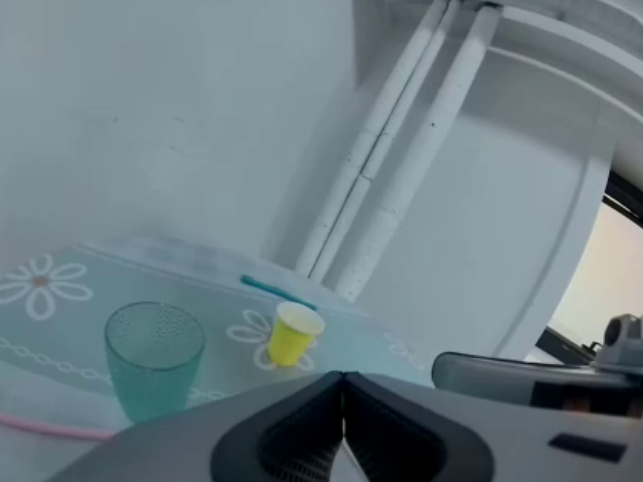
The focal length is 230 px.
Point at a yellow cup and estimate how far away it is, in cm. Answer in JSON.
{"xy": [299, 325], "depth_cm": 30.6}
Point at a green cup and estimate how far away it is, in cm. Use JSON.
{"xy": [153, 343], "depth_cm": 16.2}
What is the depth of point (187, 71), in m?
0.43
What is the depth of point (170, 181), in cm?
55.1
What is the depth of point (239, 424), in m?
0.06
